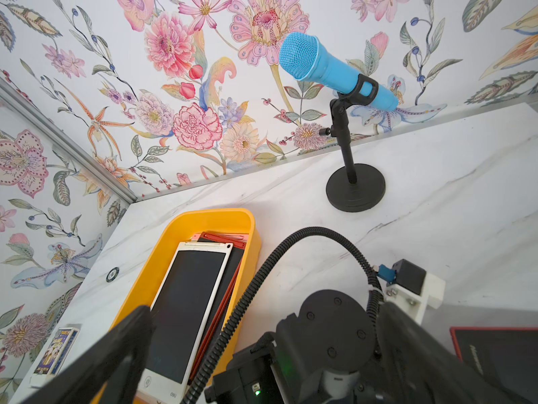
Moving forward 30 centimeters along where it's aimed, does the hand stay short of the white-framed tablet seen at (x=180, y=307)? no
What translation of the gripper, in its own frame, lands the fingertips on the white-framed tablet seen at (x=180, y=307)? 15.9 centimeters left, 28.8 centimeters down, 23.3 centimeters forward
